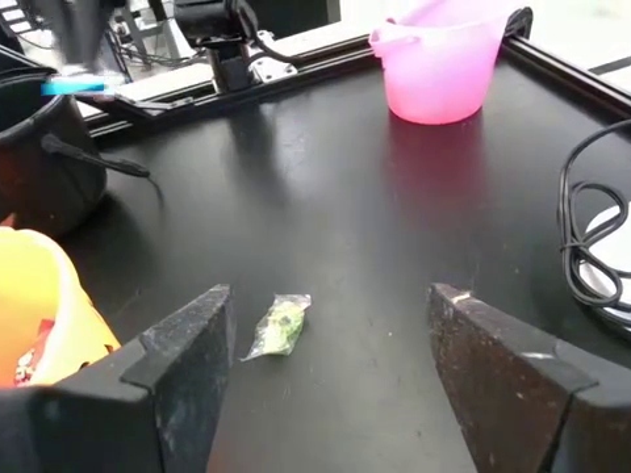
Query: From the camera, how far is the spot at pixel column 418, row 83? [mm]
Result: 465mm
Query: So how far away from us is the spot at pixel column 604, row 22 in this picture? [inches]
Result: 94.6in
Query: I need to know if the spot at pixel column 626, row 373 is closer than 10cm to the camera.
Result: yes
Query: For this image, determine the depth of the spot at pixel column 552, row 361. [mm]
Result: 68mm
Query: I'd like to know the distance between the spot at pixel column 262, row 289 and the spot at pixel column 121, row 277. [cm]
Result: 14.1cm
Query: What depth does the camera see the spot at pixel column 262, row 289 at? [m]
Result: 0.365m
